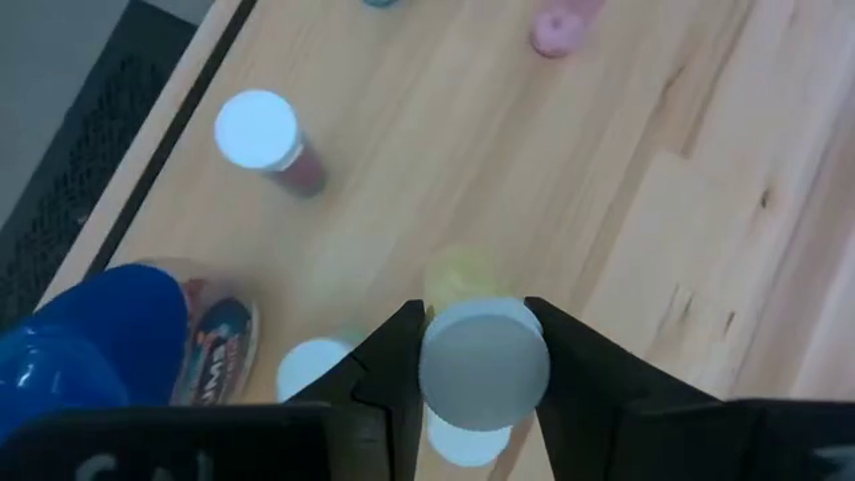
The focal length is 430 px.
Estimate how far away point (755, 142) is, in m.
0.26
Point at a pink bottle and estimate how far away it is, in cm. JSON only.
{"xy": [563, 40], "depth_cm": 20.4}
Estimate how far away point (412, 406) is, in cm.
7.5
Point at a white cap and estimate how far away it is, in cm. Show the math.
Pixel: (257, 128)
Opposite edges: (215, 130), (298, 130)
Apparent size = 298 − 215 = 83 px
Physical size ≈ 2.6 cm
Depth = focal length × physical size ÷ apparent size = 430 × 2.6 ÷ 83 = 13.5 cm
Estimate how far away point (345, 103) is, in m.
0.20
